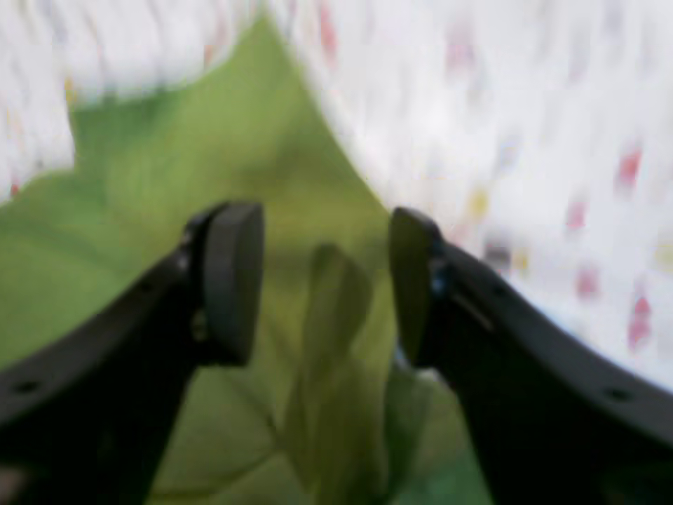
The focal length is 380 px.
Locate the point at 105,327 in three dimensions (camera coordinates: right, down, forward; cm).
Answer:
(-4.1, 1.3, 6.7)

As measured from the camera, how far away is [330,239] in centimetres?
18.7

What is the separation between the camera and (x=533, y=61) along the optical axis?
0.163m

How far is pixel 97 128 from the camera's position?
0.709 feet

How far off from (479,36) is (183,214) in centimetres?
16.7

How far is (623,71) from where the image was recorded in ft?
0.511

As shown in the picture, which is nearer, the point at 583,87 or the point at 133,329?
the point at 133,329

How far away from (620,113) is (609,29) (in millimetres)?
34

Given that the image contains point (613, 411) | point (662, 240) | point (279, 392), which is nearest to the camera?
point (613, 411)

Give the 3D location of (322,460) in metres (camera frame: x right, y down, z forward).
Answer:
(-0.007, 0.096, 0.177)

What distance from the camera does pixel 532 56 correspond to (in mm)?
163

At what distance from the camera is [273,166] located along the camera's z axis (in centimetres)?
19.3

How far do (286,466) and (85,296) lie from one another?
15.4cm

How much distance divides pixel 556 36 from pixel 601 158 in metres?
0.054

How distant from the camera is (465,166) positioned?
0.563 ft

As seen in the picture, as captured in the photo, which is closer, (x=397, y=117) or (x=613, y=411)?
(x=613, y=411)

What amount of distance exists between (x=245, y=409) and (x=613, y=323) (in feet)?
0.586

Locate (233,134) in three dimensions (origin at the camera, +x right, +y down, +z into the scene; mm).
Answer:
(-53, -61, 197)

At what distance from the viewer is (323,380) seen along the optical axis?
174 millimetres

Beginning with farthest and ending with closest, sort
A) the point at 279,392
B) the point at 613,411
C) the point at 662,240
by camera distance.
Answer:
the point at 279,392
the point at 662,240
the point at 613,411

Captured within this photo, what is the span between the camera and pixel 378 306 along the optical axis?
0.560ft

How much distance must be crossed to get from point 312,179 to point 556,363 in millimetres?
146

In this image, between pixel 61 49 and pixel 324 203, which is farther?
pixel 61 49
